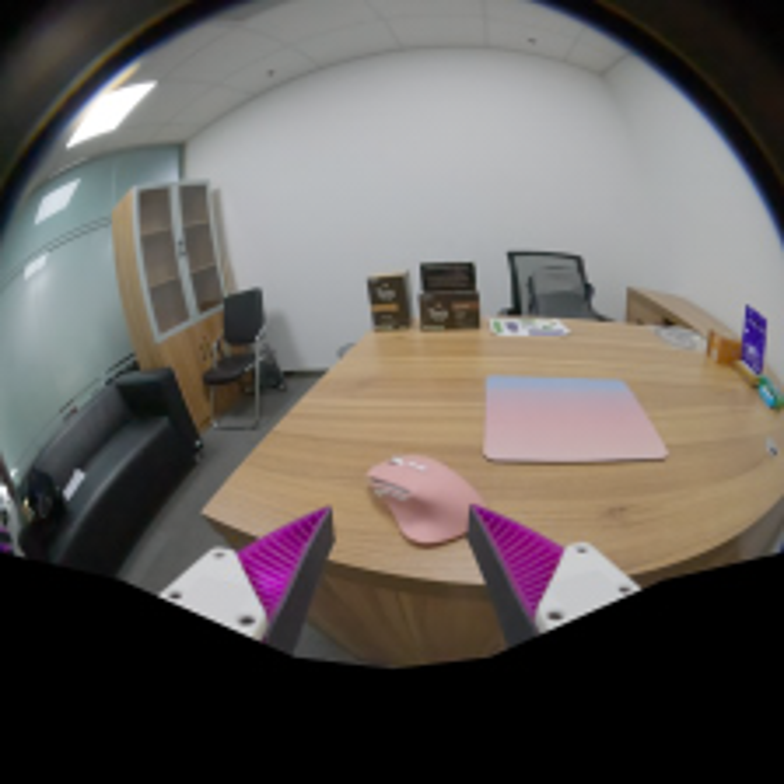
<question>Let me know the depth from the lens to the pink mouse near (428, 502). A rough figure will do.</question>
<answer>10 inches</answer>
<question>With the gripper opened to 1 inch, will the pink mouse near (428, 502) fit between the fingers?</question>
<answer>no</answer>
